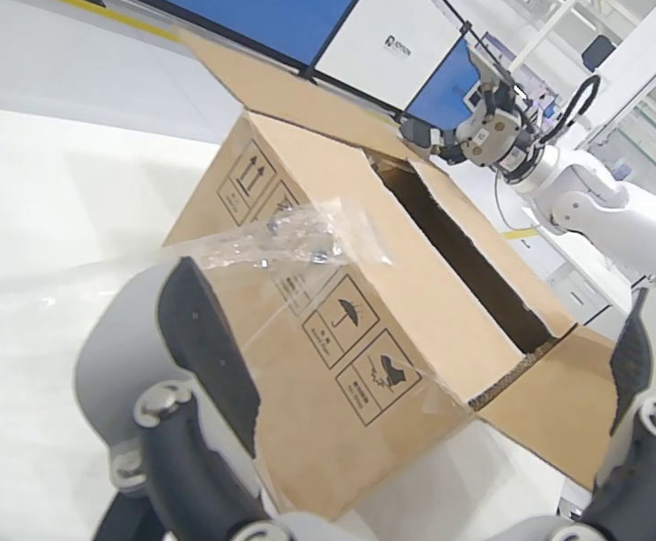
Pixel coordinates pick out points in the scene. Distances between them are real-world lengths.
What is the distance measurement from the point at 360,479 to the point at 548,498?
326 millimetres

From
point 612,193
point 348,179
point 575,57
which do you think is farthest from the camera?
point 575,57

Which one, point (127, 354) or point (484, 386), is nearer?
point (127, 354)

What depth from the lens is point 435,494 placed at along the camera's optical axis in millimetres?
358

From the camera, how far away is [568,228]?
506mm

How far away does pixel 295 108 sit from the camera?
0.34m

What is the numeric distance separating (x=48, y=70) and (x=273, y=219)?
175.1cm

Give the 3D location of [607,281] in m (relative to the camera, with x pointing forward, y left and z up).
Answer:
(1.693, -1.210, -0.049)

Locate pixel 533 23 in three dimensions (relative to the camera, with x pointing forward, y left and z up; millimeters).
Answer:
(5265, -2676, 3313)

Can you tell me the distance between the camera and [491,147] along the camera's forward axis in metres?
0.48

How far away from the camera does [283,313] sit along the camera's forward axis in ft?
0.89

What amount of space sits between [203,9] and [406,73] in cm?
188.7

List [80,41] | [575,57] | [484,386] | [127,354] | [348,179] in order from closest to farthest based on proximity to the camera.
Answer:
[127,354]
[484,386]
[348,179]
[80,41]
[575,57]

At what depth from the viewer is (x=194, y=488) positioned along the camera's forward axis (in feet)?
0.23

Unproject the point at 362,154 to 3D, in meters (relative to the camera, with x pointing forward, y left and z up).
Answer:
(0.385, -0.031, 0.103)

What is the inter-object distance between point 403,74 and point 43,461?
159.71 inches

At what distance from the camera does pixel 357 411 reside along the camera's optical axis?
0.24 metres

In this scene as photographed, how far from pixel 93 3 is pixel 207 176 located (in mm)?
2426

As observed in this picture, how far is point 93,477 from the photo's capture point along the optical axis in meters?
0.26

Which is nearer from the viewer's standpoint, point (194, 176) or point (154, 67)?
point (194, 176)

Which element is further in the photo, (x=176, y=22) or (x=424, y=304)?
(x=176, y=22)

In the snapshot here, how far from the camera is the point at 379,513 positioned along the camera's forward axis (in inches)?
12.58

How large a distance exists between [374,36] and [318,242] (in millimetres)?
3577
